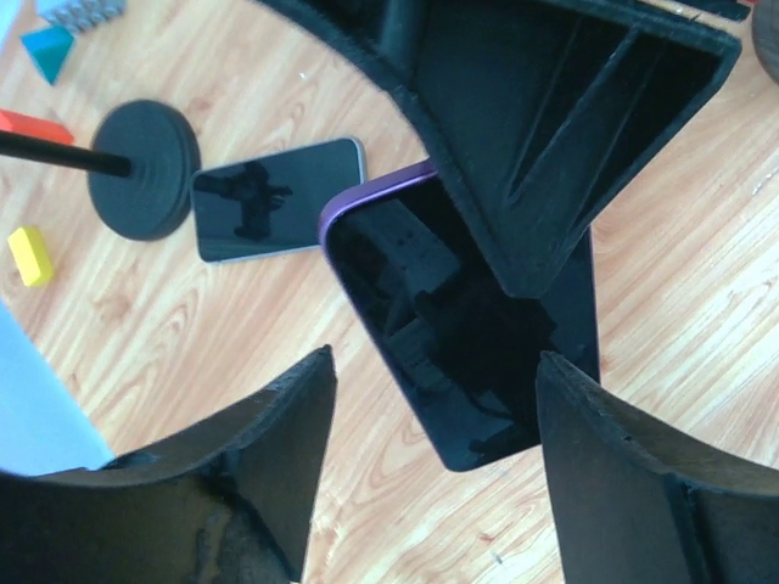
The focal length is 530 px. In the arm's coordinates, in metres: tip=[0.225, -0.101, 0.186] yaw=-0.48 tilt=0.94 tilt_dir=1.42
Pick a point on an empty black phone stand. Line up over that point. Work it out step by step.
Empty black phone stand: pixel (144, 168)
Spot straight below the gripper: (456, 352)
Offset right in the picture: about -0.316 m
Offset up in the picture: about 0.109 m
Picture right, in the arm's axes = (cos(yaw), sin(yaw)) = (cos(-0.48), sin(-0.48)) = (0.887, -0.462)
Picture up, in the arm's axes = (-sin(yaw), cos(yaw)) = (0.462, 0.887)
Move = offset right * picture right + offset up * picture up = -0.316 * (0.887, -0.462) + 0.109 * (0.462, 0.887) = (-0.230, 0.243) m
New position = tip + move = (0.225, -0.101) + (-0.230, 0.243) = (-0.005, 0.142) m
Length of the move = sqrt((-0.230)^2 + 0.243^2) = 0.335 m
Lined up before the move (within 0.02 m)? 0.335 >= 0.02, so no
